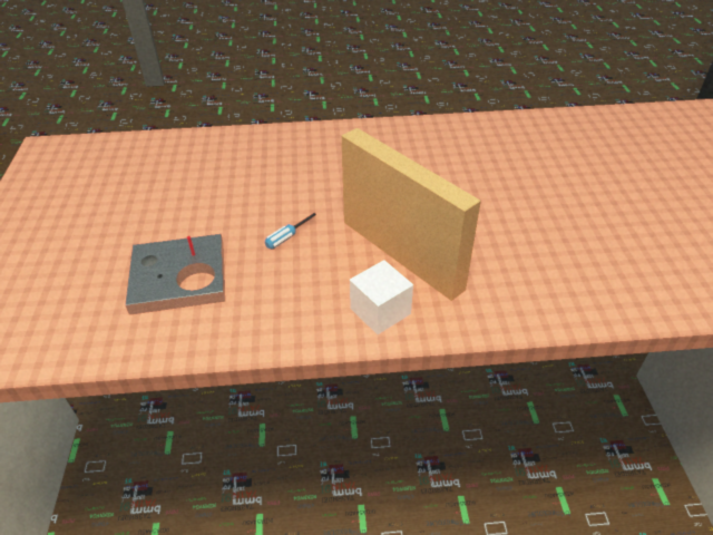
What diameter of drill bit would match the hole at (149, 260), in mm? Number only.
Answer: 20
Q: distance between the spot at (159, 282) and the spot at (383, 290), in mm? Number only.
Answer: 278
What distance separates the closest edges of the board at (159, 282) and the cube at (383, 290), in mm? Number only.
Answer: 154
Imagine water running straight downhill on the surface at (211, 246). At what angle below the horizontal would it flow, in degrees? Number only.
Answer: 0
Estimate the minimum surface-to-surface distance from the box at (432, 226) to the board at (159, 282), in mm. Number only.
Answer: 168
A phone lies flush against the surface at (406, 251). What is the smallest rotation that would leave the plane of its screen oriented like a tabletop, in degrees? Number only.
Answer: 90
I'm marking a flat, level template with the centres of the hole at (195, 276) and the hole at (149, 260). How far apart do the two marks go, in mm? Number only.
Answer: 70
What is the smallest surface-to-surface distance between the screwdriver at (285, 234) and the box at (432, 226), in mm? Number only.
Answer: 40
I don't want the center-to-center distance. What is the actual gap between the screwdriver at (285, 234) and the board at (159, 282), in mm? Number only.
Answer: 55
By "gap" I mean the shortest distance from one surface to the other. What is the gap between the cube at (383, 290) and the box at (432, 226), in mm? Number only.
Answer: 47
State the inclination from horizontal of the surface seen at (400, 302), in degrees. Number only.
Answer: 90
